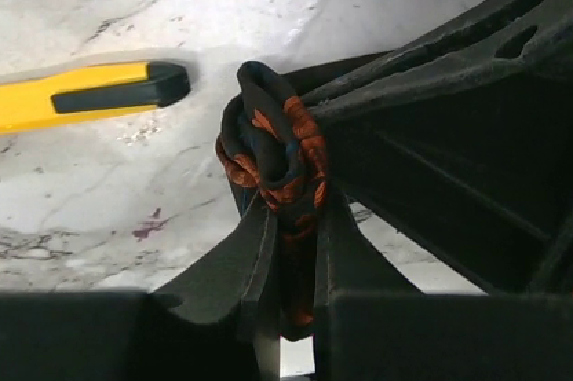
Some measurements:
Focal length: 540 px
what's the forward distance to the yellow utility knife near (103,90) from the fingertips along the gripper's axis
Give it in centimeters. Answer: 2.7
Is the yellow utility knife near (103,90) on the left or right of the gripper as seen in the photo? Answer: left
